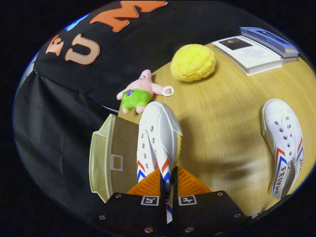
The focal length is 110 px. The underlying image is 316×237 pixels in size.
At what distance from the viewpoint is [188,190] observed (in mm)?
74

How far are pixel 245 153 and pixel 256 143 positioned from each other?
3.4 centimetres

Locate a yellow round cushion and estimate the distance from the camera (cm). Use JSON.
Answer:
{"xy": [193, 62], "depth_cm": 24.8}

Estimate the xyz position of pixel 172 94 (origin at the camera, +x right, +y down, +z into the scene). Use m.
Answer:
(0.053, -0.104, 0.396)

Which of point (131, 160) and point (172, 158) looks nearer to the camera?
point (172, 158)

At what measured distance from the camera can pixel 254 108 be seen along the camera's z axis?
0.581 feet

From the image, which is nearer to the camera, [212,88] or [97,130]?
[212,88]

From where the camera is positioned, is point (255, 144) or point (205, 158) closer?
point (255, 144)

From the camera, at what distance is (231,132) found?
20.4cm

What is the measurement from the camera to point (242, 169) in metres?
0.147

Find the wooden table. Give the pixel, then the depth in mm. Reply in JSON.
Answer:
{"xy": [228, 115], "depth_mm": 222}

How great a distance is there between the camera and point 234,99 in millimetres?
222

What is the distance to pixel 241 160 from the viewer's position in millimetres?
159

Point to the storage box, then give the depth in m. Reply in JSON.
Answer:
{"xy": [113, 158], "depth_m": 0.205}

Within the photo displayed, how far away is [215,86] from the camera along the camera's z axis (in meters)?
0.274

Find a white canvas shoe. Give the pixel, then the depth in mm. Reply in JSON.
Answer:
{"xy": [158, 138], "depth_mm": 128}

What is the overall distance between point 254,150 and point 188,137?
17.9 cm

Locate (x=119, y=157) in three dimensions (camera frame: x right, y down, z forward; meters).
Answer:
(-0.089, 0.097, 0.217)

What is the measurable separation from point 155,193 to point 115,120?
0.729ft

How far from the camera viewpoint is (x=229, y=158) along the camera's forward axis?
7.10 inches

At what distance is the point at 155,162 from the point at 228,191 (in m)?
0.190
